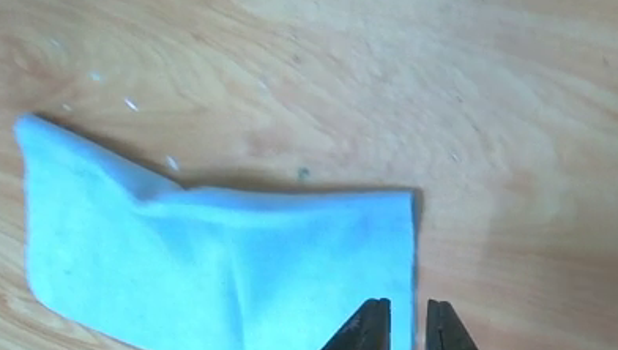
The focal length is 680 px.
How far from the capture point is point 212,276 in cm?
21.9

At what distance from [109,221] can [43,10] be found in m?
0.067

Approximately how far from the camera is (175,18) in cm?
20.6

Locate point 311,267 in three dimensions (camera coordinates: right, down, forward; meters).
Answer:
(0.001, 0.027, 0.201)

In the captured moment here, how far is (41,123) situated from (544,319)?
0.554 feet

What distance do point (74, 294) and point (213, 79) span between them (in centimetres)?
9.8

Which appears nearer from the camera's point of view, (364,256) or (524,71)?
(524,71)

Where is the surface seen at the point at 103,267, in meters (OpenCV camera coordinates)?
(-0.067, 0.031, 0.241)

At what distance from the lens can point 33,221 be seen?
250 mm

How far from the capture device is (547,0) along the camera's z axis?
157 millimetres

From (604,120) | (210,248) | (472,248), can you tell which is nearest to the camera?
(604,120)

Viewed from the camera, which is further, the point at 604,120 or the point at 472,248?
the point at 472,248

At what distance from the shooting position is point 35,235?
252 millimetres

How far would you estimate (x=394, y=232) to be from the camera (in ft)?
0.615

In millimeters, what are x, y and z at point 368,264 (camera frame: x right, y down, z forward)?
(17, 25, 193)

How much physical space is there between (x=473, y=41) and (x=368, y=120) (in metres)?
0.036

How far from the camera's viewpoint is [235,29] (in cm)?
19.8

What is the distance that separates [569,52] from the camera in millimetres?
157

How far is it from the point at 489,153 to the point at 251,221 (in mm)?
70

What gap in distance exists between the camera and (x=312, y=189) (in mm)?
200

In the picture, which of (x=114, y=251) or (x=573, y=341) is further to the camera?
(x=114, y=251)

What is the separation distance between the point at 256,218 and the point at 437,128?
0.187 ft

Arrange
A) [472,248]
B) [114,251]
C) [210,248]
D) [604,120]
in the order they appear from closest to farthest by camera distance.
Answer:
1. [604,120]
2. [472,248]
3. [210,248]
4. [114,251]
